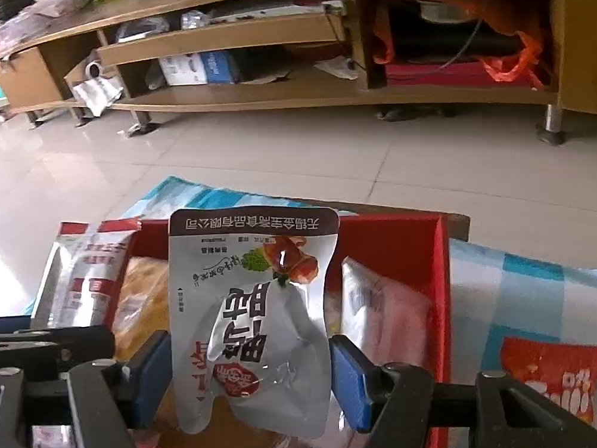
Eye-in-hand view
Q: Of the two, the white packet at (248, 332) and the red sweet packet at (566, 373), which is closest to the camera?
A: The white packet is nearer the lens.
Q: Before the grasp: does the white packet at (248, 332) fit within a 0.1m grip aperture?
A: Yes
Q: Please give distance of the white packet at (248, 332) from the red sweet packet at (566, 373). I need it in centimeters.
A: About 22.7cm, straight-line.
